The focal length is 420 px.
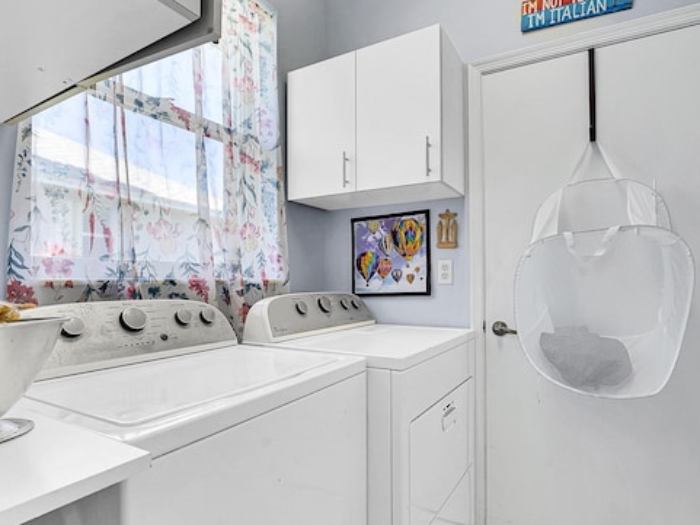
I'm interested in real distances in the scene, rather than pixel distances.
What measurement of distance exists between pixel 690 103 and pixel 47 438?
2282mm

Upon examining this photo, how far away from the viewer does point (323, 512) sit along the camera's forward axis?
1.07m

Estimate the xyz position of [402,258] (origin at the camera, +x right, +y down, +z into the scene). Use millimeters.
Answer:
(289, -22, 2291)

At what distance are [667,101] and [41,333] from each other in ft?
7.23

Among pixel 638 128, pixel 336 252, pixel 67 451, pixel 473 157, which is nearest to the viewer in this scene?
pixel 67 451

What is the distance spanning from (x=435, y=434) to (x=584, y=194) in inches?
47.2

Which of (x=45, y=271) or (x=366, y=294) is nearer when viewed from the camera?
(x=45, y=271)

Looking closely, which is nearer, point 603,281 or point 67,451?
point 67,451

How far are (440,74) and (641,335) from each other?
4.32 feet

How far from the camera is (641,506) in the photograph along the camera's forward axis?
1679mm

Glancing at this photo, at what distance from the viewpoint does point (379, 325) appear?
232 cm

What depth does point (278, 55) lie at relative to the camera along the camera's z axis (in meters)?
2.33

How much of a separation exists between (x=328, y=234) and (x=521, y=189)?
3.71ft

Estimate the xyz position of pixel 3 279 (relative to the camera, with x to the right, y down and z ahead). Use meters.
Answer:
(-0.99, 0.05, 1.30)

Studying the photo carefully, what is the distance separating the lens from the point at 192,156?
1.79 meters

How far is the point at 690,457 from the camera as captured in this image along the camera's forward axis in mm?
1607

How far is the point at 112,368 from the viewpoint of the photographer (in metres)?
1.24

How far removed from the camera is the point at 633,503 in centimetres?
169

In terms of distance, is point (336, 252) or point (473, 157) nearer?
point (473, 157)

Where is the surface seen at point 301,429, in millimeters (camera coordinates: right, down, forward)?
(-112, 401, 1014)

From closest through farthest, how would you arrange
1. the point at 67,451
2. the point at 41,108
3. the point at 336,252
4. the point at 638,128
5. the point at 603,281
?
1. the point at 67,451
2. the point at 41,108
3. the point at 603,281
4. the point at 638,128
5. the point at 336,252

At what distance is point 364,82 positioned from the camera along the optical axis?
2.04 meters

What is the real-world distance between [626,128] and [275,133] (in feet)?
5.31
